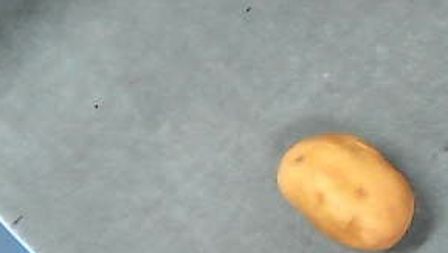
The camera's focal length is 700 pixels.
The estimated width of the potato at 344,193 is 6.2 centimetres.
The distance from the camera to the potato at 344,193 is 42.6 centimetres.
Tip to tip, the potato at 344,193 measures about 9.0 centimetres.
